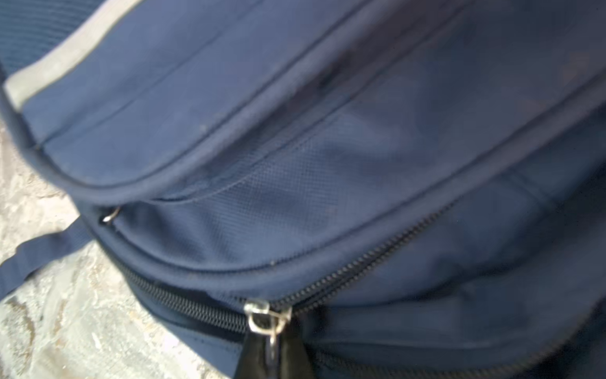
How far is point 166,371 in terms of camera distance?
0.15 m

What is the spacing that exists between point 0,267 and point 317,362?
264 mm

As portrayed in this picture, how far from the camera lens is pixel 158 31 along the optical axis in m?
0.06

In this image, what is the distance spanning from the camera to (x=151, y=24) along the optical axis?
0.182 feet

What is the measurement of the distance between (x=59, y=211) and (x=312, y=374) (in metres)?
0.23

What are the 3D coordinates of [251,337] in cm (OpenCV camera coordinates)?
(-1.6, 4.2, 8.0)

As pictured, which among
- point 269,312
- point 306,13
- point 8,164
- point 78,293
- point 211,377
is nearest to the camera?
point 306,13

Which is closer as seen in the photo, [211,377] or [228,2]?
[228,2]

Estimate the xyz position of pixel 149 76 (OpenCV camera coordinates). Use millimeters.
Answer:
(-37, -25, 58)

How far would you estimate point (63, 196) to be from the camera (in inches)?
7.37

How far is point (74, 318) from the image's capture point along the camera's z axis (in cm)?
16.7

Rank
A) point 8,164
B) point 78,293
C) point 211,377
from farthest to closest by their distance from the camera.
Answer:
1. point 8,164
2. point 78,293
3. point 211,377

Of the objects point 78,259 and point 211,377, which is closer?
point 211,377

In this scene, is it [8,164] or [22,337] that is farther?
[8,164]

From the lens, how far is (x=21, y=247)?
17.9 centimetres

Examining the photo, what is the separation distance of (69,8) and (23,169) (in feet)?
0.78

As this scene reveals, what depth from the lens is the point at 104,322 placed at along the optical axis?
0.16 metres

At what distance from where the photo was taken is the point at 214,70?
5.7 centimetres

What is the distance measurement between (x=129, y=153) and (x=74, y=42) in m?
0.03

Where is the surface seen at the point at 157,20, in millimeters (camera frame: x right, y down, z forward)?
(-33, -36, 55)

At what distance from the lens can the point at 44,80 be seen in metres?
0.06
